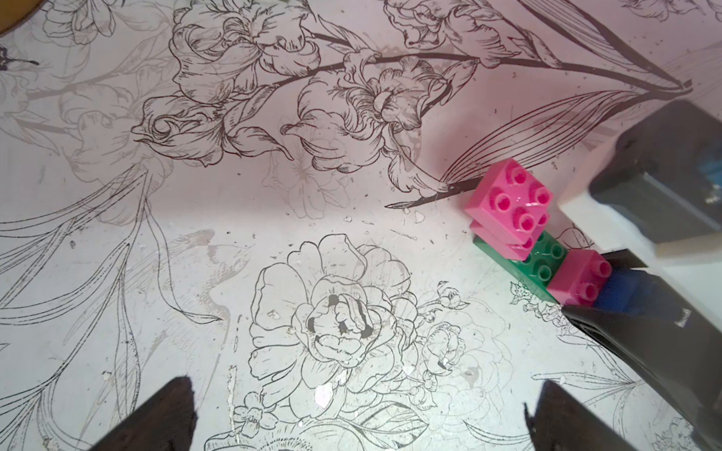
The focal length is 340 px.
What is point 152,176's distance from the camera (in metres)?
0.20

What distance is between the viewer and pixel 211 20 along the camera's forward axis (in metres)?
0.21

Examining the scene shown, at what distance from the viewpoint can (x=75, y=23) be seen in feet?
0.65

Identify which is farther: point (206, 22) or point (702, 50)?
point (702, 50)

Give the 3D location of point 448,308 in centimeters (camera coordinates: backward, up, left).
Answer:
(-23.1, -5.1, -5.8)

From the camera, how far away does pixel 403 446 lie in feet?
0.73

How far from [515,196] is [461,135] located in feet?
0.20

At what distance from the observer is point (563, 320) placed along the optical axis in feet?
0.80

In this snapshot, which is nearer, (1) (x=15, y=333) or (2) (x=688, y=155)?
(2) (x=688, y=155)

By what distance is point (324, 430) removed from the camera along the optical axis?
0.709ft

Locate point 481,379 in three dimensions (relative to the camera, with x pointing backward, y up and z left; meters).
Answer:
(-0.234, -0.095, -0.080)

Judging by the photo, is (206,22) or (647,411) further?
(647,411)

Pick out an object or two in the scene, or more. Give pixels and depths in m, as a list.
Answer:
- pink brick [579, 279]: 0.202 m
- blue brick [626, 294]: 0.184 m

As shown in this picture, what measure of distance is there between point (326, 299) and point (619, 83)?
268 millimetres

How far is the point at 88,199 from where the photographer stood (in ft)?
0.65

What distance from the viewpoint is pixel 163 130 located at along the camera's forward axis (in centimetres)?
20.4

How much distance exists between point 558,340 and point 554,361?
14 mm

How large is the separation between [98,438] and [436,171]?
0.24m
